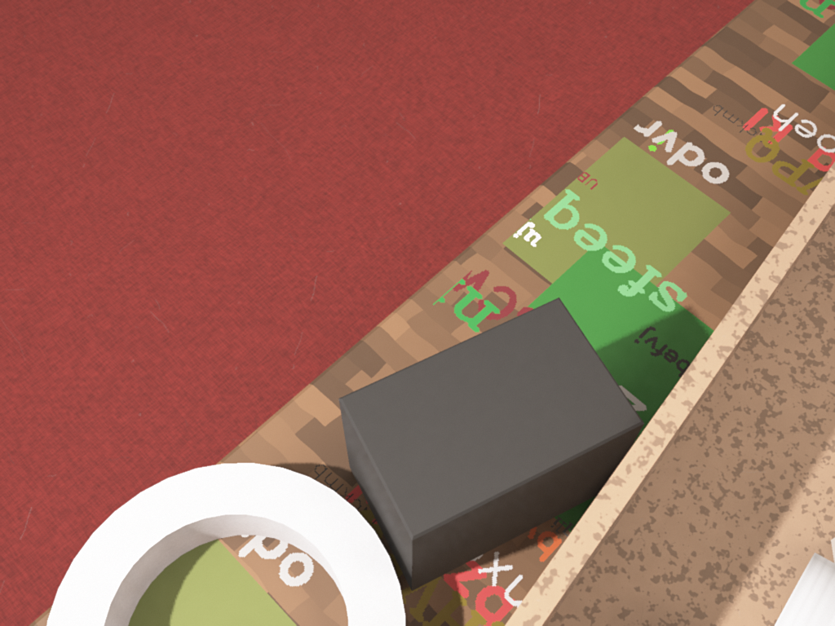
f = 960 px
Prompt: Distance of the surface at (691, 224) from the lens? No need to be exact.
Response: approximately 401 millimeters

Prompt: The box at (486, 440) is less than 100 millimeters from camera, true? Write 1 for yes and 0 for no.
Response: 0

Prompt: How far does the camera sit from the surface at (826, 225)? No need to be exact.
Response: approximately 398 millimeters

Prompt: Distance from camera: which is greater, the surface at (63, 601) or the surface at (258, 281)?
Response: the surface at (258, 281)

Prompt: Measure the straight-line distance from the box at (486, 440) to the surface at (63, 601). No need to be exact.
Response: approximately 142 millimeters

Prompt: Which of the surface at (673, 478) and the surface at (190, 134) is at the greater distance from the camera?
Response: the surface at (190, 134)

Prompt: what is distance of the surface at (174, 125) to the camera
No need to be exact.
Response: approximately 1240 millimeters

Prompt: For the log: distance between the surface at (174, 125) and the surface at (673, 478)? No need to be exact.
Response: approximately 1028 millimeters

